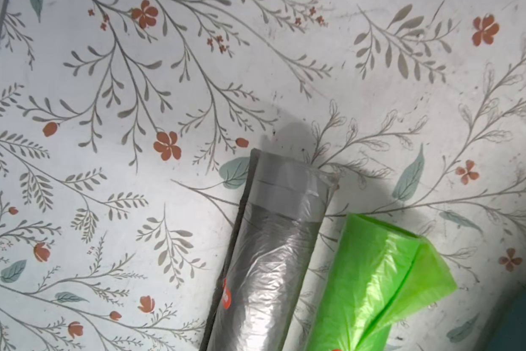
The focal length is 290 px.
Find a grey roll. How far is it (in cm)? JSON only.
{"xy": [293, 190], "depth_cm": 15.0}
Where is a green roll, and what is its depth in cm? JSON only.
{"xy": [389, 275], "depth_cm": 15.1}
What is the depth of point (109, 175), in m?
0.20
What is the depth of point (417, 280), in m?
0.15
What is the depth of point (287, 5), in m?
0.18
